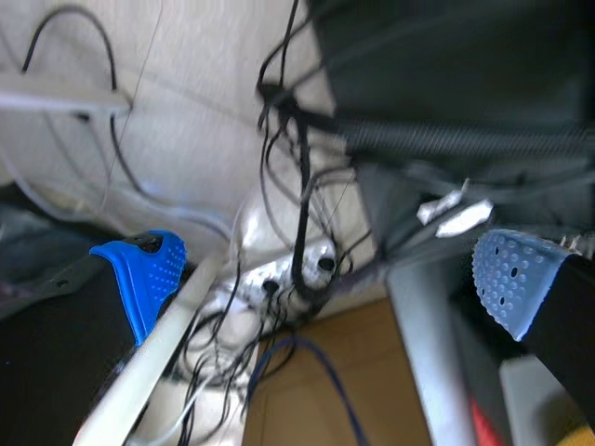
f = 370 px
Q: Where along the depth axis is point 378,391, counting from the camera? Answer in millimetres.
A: 622 mm.
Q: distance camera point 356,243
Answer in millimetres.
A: 799 mm.
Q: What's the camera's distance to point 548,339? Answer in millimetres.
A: 81 mm.
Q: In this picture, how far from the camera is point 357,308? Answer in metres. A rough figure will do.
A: 0.84 m.
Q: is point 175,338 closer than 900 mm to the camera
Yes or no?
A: Yes.
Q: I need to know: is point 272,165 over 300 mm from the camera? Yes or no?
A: Yes.
